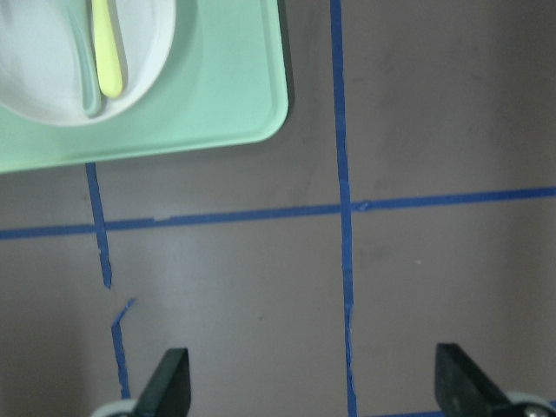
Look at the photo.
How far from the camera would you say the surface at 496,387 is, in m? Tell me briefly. The surface at 496,387 sits 0.114 m from the camera.
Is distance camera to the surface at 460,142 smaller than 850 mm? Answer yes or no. yes
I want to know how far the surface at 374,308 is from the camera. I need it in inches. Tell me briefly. Along the camera's viewing axis, the surface at 374,308 is 16.7 in out.
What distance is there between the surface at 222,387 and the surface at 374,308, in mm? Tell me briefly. The estimated distance from the surface at 374,308 to the surface at 222,387 is 185 mm.
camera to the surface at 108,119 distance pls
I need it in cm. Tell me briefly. The depth of the surface at 108,119 is 37.9 cm.
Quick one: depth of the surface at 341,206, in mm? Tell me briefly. Seen from the camera, the surface at 341,206 lies at a depth of 402 mm.
